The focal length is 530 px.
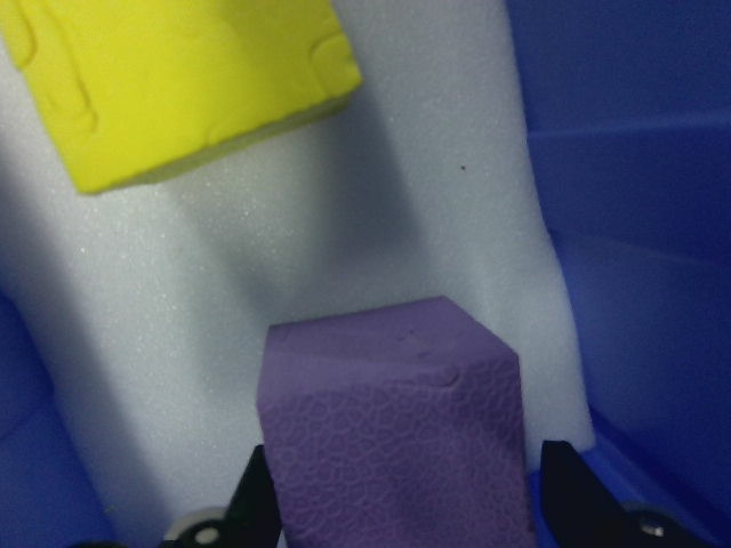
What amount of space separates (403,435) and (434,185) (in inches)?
3.21

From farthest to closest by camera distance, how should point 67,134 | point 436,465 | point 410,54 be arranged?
1. point 410,54
2. point 436,465
3. point 67,134

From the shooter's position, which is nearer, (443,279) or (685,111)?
(685,111)

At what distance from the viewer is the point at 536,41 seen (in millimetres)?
149

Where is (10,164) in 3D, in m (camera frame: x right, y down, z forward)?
(-0.102, -0.031, 0.149)

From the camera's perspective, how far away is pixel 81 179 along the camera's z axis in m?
0.101

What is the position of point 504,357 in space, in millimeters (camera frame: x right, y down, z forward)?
(31, 19, 120)

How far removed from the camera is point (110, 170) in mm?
102

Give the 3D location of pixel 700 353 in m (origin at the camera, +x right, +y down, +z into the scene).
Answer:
(0.079, 0.019, 0.126)

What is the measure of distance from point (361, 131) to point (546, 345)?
9.7cm

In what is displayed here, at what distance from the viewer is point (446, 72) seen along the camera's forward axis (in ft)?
0.529

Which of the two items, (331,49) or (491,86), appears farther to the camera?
(491,86)

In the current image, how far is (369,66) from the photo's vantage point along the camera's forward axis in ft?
0.518

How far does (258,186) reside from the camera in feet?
0.527

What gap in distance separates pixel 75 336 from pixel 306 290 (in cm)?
7.2

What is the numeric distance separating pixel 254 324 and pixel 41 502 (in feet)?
0.251

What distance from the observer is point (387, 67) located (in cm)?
15.9

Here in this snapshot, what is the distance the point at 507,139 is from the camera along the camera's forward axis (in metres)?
0.168

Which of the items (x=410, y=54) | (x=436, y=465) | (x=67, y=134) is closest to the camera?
(x=67, y=134)

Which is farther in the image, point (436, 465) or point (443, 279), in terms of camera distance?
point (443, 279)

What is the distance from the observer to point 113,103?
0.099 metres

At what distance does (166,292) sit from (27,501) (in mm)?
67

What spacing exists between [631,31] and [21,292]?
0.176 metres
